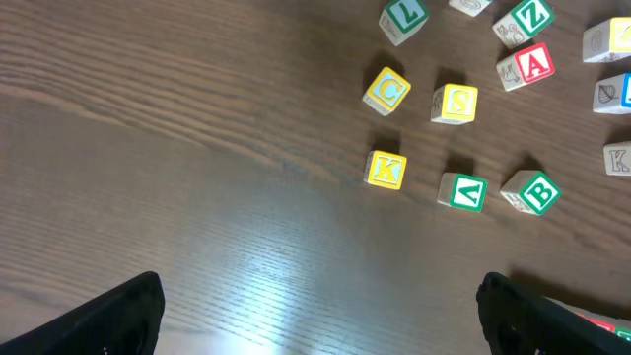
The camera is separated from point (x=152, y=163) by 31.7 centimeters.
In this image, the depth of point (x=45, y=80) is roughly 31.3 centimeters.
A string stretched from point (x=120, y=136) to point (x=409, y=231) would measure 30.2 centimeters.
